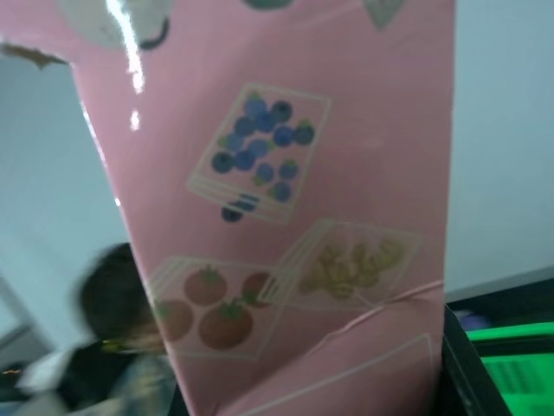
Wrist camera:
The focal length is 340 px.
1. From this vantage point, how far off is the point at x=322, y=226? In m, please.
Approximately 0.068 meters.
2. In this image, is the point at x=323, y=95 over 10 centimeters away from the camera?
Nope.
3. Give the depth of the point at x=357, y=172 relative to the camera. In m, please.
Approximately 0.066 meters.
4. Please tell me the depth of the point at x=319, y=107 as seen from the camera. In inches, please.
Approximately 2.4 inches.
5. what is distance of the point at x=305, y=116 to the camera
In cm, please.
Approximately 6.2 centimeters.
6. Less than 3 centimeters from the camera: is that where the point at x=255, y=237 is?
Nope.
